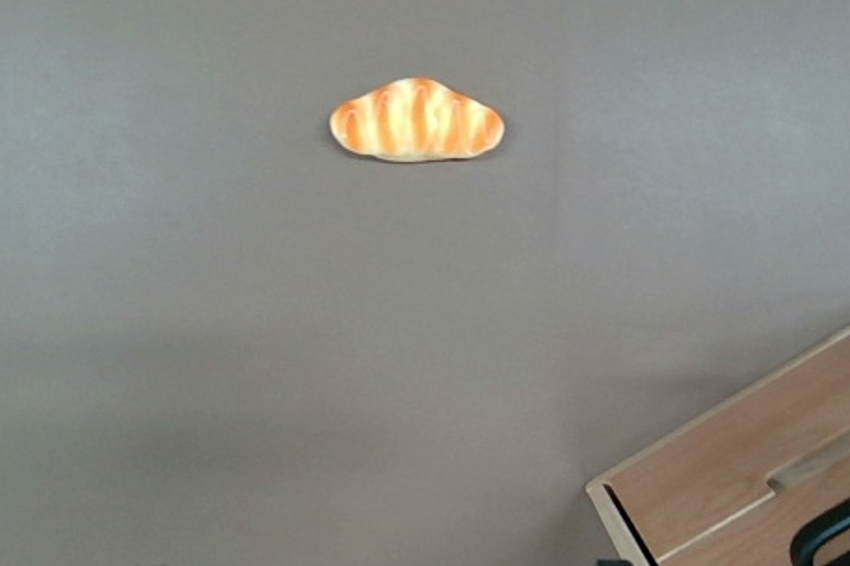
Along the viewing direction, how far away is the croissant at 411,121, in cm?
approx. 55.9 centimeters
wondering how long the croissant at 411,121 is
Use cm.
approx. 13.4 centimeters
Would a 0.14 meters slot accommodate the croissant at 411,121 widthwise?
yes
